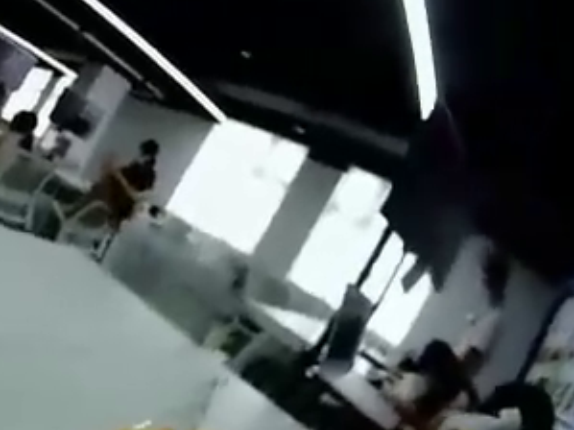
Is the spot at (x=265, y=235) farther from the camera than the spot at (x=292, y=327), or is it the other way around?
spot at (x=265, y=235)

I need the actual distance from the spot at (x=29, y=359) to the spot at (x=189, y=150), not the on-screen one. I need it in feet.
18.1

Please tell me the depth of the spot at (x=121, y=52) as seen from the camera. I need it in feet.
17.2

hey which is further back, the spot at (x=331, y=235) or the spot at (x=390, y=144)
spot at (x=331, y=235)

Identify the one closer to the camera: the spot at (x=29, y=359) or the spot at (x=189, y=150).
spot at (x=29, y=359)

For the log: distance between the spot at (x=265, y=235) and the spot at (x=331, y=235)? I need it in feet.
2.7

